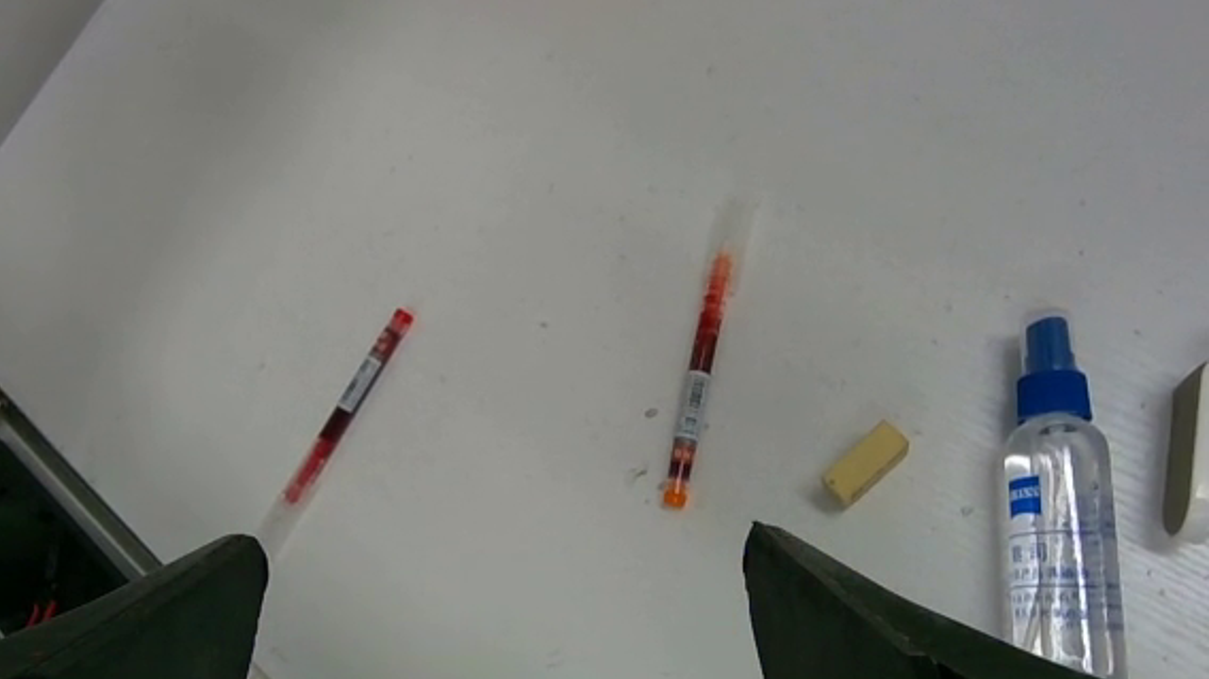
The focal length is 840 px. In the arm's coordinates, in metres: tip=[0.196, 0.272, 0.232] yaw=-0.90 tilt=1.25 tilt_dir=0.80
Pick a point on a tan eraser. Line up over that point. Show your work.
Tan eraser: at (871, 460)
Spot straight below the gripper: (712, 655)
Gap right in the image ≈ 0.068 m
Gap up in the image ≈ 0.065 m
Image right, in the arm's axes = (cos(yaw), sin(yaw)) = (cos(-0.90), sin(-0.90)) = (0.622, -0.783)
Image up, in the arm's axes = (-sin(yaw), cos(yaw)) = (0.783, 0.622)
Move = gap right · image right + gap up · image up = 0.068 · (0.622, -0.783) + 0.065 · (0.783, 0.622) = (0.093, -0.013) m
Goal = tip + move = (0.196, 0.272) + (0.093, -0.013) = (0.289, 0.259) m
Length of the move = √(0.093² + (-0.013)²) = 0.094 m
Lined up to begin with (within 0.02 m)? 0.094 ≥ 0.02, so no
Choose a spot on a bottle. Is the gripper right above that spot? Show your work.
Bottle: at (1065, 603)
Spot straight below the gripper: (712, 655)
Gap right in the image ≈ 0.119 m
Gap up in the image ≈ 0.007 m
Image right, in the arm's axes = (cos(yaw), sin(yaw)) = (cos(-0.90), sin(-0.90)) = (0.622, -0.783)
Image up, in the arm's axes = (-sin(yaw), cos(yaw)) = (0.783, 0.622)
Move = gap right · image right + gap up · image up = 0.119 · (0.622, -0.783) + 0.007 · (0.783, 0.622) = (0.079, -0.089) m
Goal = tip + move = (0.196, 0.272) + (0.079, -0.089) = (0.275, 0.183) m
Length of the move = √(0.079² + (-0.089)²) = 0.119 m
Lined up (within 0.02 m)? 0.119 ≥ 0.02, so no
